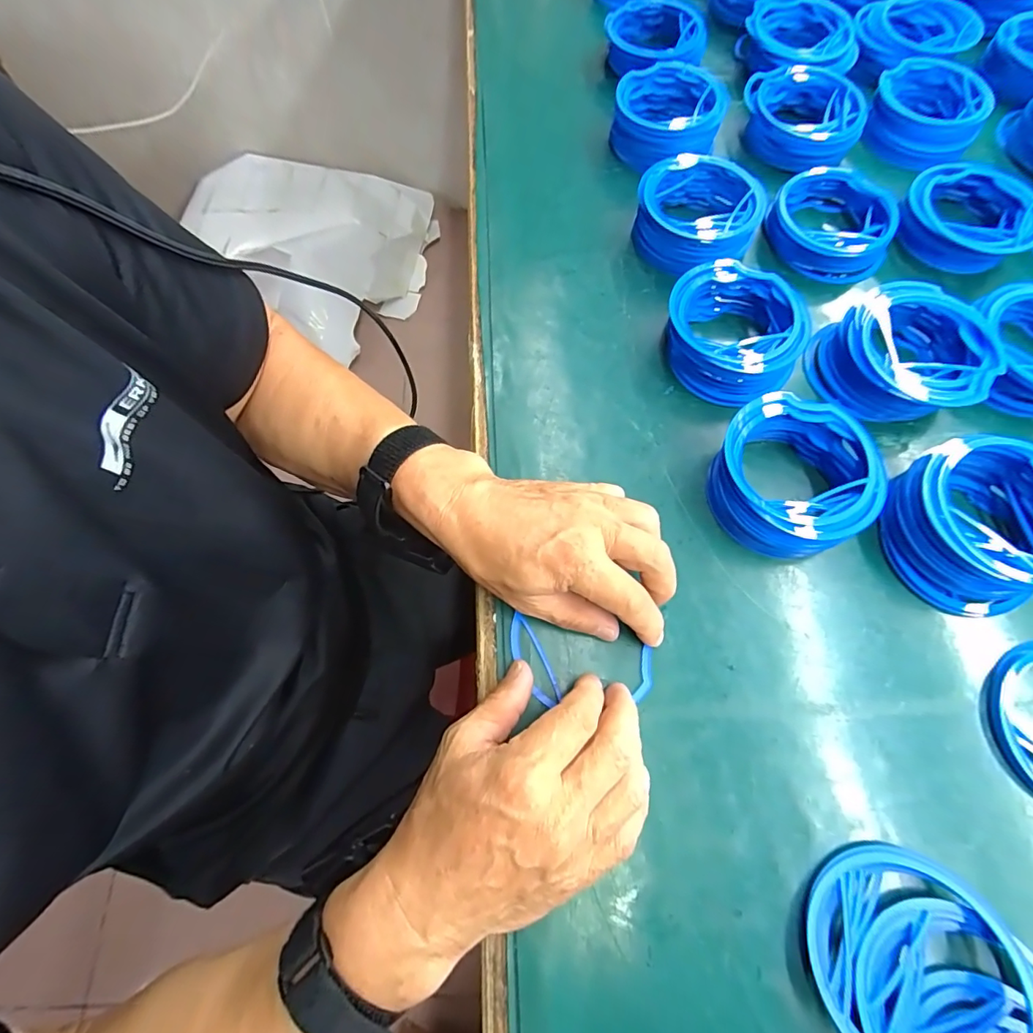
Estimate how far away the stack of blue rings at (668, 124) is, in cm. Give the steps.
Opposite edges: (612, 115), (725, 115)
Real span ≈ 10.6 cm
Span in the image = 725 - 612 = 113 px
Focal length ≈ 480 px
Distance = focal length × real span / span in the image = 480 × 10.6 / 113 = 45.0 cm
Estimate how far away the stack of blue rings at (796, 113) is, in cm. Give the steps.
Opposite edges: (747, 119), (866, 119)
Real span ≈ 11.3 cm
Span in the image = 866 - 747 = 119 px
Distance = focal length × real span / span in the image = 480 × 11.3 / 119 = 45.6 cm
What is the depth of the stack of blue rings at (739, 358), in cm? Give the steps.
Opposite edges: (737, 260), (737, 407)
Real span ≈ 11.2 cm
Span in the image = 407 - 260 = 147 px
Distance = focal length × real span / span in the image = 480 × 11.2 / 147 = 36.6 cm
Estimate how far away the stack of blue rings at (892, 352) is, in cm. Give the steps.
Opposite edges: (803, 359), (1004, 359)
Real span ≈ 14.8 cm
Span in the image = 1004 - 803 = 201 px
Distance = focal length × real span / span in the image = 480 × 14.8 / 201 = 35.3 cm
